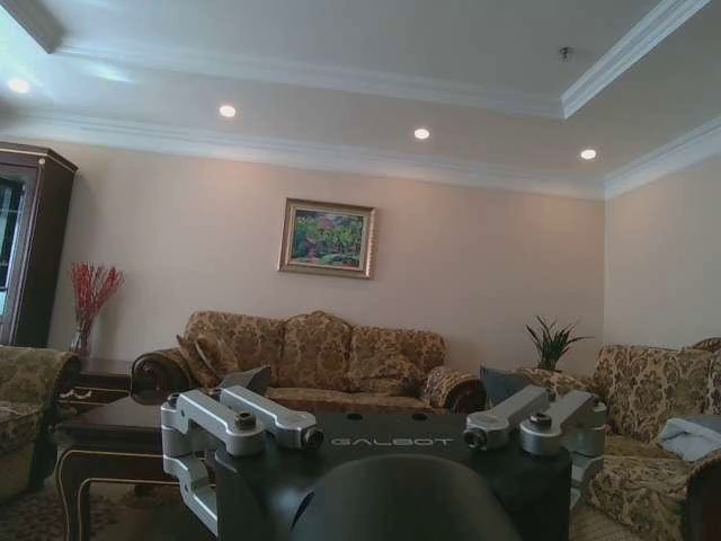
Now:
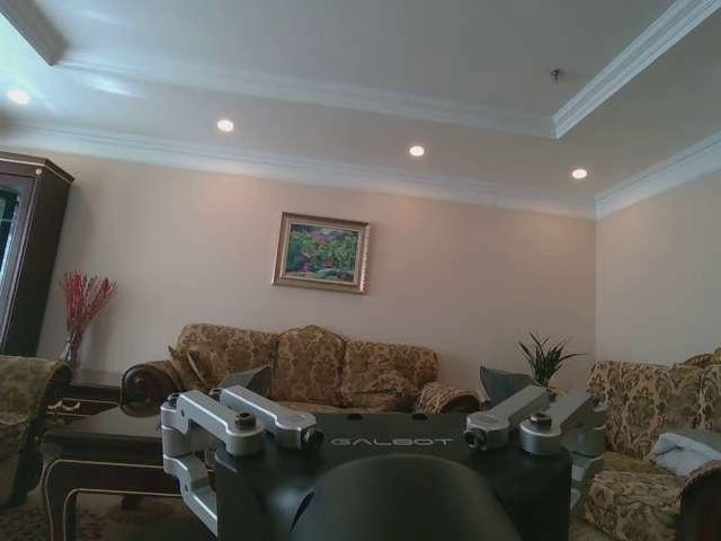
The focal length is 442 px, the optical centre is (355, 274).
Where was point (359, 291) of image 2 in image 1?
[365, 276]
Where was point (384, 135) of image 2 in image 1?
[388, 119]
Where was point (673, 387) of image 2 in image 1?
[681, 371]
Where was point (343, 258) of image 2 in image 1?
[348, 244]
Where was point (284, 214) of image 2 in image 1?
[288, 200]
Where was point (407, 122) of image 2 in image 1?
[411, 104]
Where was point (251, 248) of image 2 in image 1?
[256, 235]
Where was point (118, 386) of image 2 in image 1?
[128, 374]
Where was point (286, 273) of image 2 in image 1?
[292, 259]
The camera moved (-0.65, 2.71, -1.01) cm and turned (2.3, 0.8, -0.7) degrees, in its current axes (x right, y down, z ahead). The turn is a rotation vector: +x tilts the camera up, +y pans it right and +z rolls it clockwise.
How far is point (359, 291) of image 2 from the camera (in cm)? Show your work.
In image 1: (365, 276)
Lens distortion: small
With the camera's turn undone = (365, 276) rotated by (-2.3, -0.8, 0.7) degrees = (359, 294)
Shift in y = 294 - 291 = 3 px, too small to triangulate
Depth ≈ 388.3 cm
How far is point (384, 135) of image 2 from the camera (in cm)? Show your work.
In image 1: (388, 119)
Lens distortion: small
With the camera's turn undone = (388, 119) rotated by (-2.3, -0.8, 0.7) degrees = (383, 139)
Shift in y = 139 - 135 = 4 px, too small to triangulate
Depth ≈ 345.2 cm
